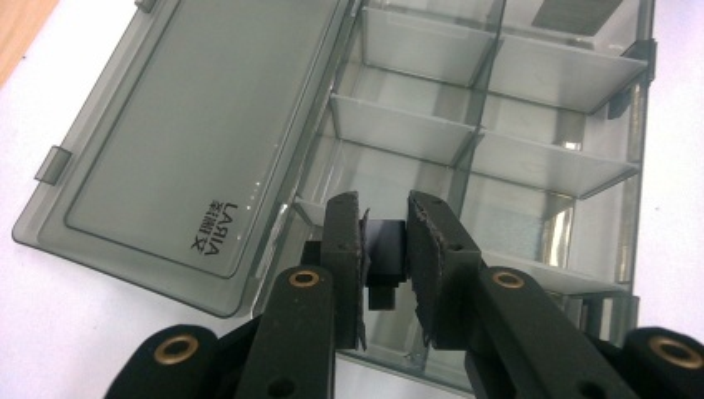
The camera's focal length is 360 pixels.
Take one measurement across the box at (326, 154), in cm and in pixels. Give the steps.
Real size ~ 27.9 cm
Edge pixels: (65, 140), (639, 171)
Size in the image = sqrt((639 - 65)**2 + (171 - 140)**2) = 575 px
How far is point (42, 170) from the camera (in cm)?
18.8
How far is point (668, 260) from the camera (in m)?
0.171
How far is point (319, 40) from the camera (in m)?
0.210
